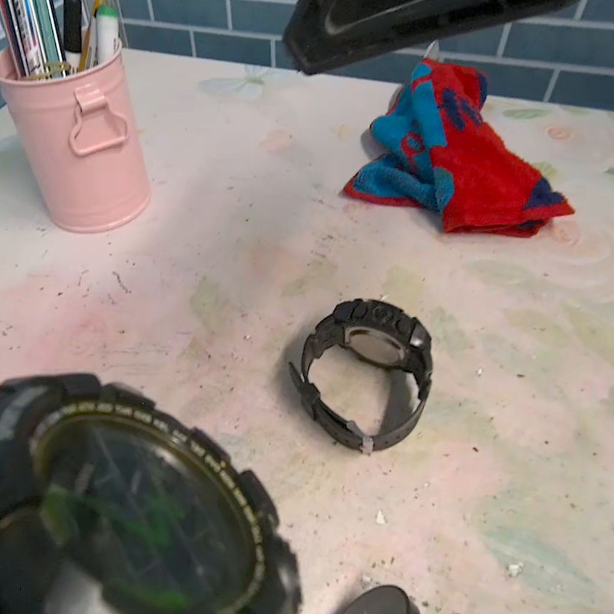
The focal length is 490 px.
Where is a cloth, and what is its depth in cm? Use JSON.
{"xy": [470, 170], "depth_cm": 37.4}
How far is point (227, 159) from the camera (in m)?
0.460
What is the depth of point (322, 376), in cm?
30.0
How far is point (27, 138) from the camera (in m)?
0.354
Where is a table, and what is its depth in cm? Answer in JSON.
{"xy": [546, 471], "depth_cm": 25.5}
